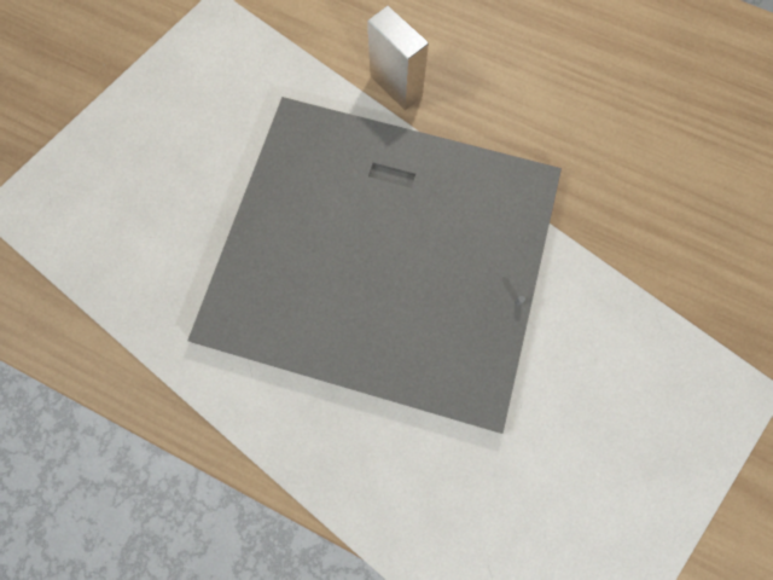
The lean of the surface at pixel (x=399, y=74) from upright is 0 degrees.
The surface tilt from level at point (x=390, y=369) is 0 degrees.
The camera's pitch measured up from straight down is 14 degrees.
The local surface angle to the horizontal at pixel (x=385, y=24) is 1 degree.
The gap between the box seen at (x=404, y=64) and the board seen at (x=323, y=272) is 2 centimetres.
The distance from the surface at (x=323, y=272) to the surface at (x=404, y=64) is 15 centimetres.
